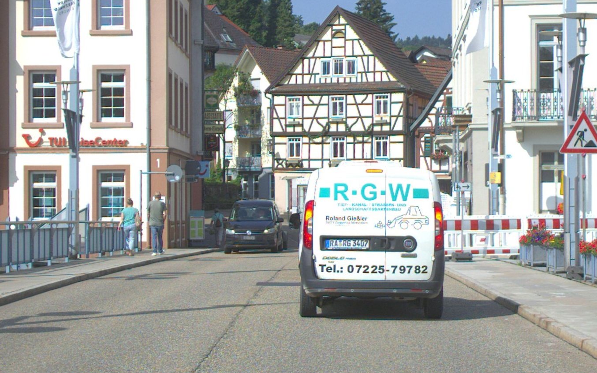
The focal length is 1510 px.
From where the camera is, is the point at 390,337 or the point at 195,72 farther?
the point at 195,72

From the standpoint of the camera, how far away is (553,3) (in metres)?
42.7

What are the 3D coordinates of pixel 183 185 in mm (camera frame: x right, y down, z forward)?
(-4063, -36, 53301)

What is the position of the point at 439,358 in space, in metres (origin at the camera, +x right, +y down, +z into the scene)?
(1.30, 1.57, 13.90)

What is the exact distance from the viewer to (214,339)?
15.7 metres

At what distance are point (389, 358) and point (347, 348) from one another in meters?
0.97

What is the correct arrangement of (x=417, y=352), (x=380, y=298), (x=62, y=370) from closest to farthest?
(x=62, y=370)
(x=417, y=352)
(x=380, y=298)

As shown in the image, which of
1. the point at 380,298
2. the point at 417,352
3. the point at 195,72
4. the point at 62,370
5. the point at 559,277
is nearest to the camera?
the point at 62,370

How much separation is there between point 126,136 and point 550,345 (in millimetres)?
39012

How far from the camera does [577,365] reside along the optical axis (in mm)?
13396

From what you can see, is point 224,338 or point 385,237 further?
point 385,237

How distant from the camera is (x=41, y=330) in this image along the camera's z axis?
1694 centimetres

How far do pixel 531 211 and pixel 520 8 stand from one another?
5744mm

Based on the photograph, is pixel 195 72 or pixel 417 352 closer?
pixel 417 352

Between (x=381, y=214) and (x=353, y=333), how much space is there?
6.34 feet

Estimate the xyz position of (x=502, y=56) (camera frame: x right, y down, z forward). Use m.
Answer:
(5.23, -3.33, 38.78)

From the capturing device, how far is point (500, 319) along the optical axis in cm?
1856

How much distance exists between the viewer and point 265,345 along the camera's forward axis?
15.1 m

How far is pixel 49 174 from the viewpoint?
53669 millimetres

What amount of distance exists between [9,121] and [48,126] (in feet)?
4.54

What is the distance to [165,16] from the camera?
53.0 m

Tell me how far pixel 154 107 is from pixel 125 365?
40230 mm

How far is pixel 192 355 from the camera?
46.2 ft
